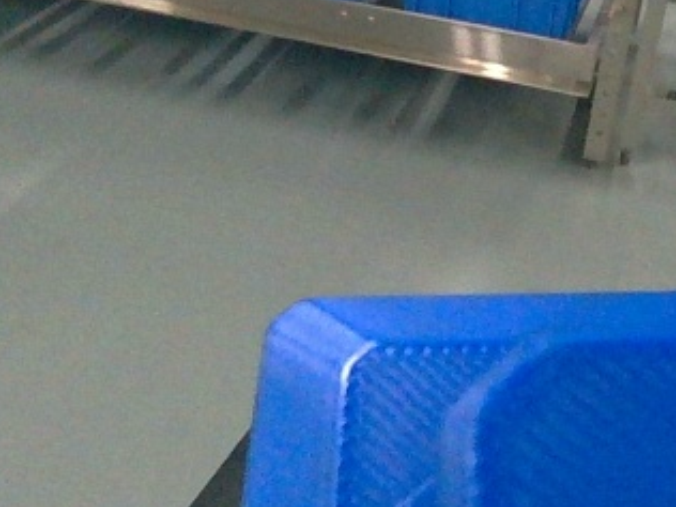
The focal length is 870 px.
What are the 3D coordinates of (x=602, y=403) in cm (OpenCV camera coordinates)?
(2.0, 1.2, 6.6)

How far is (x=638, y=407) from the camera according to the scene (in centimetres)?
6.6

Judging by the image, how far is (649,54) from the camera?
1.646 m

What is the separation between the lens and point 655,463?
0.207 feet

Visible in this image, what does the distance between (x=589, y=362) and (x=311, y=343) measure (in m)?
0.027

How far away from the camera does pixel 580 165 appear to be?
6.043ft

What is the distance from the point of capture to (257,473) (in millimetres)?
80

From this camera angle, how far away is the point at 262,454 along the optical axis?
8.0 centimetres

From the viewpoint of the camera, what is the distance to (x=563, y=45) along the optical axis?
5.011ft

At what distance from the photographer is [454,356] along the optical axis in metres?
0.077

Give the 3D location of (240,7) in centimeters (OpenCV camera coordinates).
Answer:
(-19.4, -49.9, 175.6)

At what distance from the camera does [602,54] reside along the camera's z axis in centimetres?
162.6

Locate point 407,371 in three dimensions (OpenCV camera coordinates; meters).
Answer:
(0.006, 0.010, 0.078)
